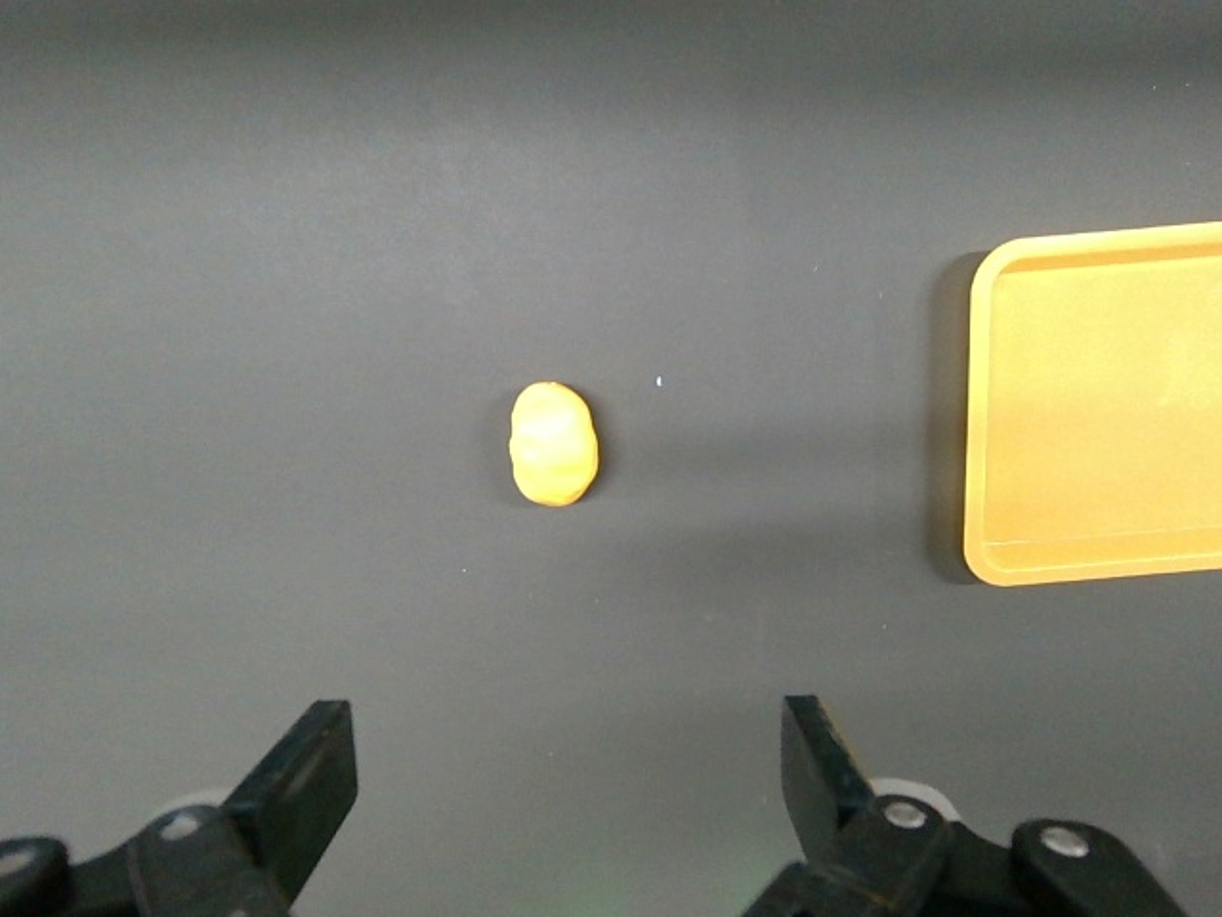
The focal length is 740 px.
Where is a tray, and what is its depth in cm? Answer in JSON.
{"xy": [993, 409], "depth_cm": 57.0}
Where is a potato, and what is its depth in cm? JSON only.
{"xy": [556, 446], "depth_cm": 53.1}
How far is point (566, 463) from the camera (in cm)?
53.6
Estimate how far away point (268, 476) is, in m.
0.582
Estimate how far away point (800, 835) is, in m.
0.134
